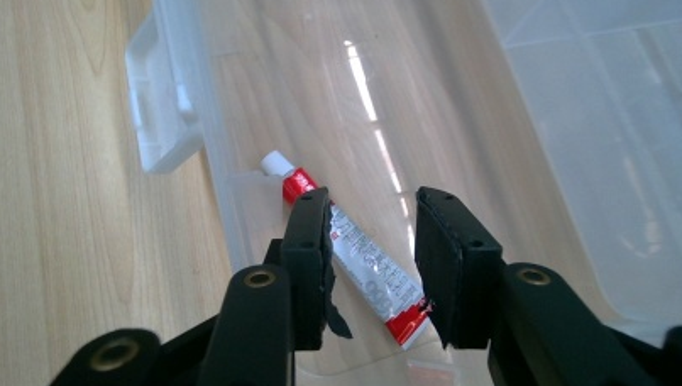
(1) Hey, which is nearer the camera, the spot at pixel (114, 359) or the spot at pixel (401, 312)?
Solution: spot at pixel (114, 359)
(2) Which is nearer to the camera, would you say: the spot at pixel (7, 281) or the spot at pixel (598, 249)?
Solution: spot at pixel (7, 281)
(3) Please report how much more distance separates the camera from the spot at pixel (625, 99) than from the spot at pixel (451, 236). (Unit: cm) Round it. Digits only.
Solution: 21
